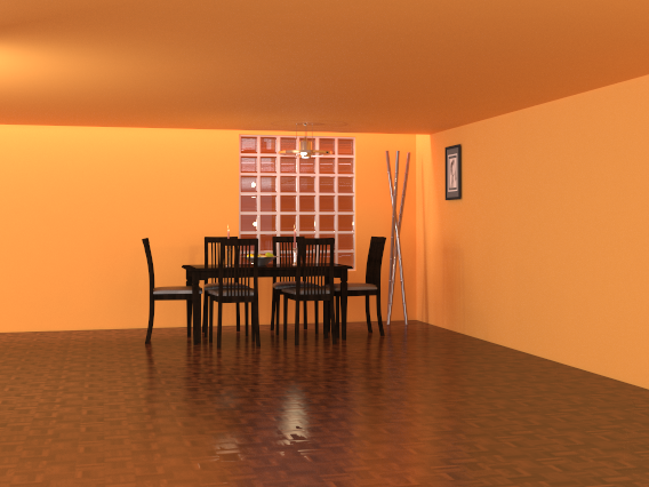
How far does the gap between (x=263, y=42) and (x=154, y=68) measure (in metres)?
0.97

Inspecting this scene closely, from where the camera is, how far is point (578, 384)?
18.5 ft

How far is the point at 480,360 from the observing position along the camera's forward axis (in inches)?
263

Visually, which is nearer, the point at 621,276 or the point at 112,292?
the point at 621,276

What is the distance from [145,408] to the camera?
5.09 metres

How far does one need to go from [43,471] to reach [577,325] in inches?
141

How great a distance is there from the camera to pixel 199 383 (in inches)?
231

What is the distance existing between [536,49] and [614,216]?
1536mm

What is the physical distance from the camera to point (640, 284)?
551cm

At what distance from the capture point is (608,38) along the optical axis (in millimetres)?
4330

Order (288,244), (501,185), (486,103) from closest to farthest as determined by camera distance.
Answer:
1. (486,103)
2. (501,185)
3. (288,244)

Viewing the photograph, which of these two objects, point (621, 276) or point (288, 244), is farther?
point (288, 244)

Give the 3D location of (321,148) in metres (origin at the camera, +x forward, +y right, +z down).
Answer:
(9.36, -0.02, -0.88)

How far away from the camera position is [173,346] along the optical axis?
301 inches

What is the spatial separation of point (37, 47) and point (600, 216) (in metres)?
3.29

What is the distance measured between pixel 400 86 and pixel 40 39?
2.20 metres

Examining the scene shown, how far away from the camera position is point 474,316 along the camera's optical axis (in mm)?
8047

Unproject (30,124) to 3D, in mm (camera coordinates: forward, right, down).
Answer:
(8306, -2357, -965)

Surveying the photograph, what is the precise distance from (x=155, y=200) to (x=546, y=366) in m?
4.09

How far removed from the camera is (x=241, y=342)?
7880 mm

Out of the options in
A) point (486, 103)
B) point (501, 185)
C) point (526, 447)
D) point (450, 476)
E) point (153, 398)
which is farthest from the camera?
point (501, 185)

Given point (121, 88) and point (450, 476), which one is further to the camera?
point (121, 88)

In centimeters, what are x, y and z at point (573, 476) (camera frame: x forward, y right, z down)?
(361, 89, 83)
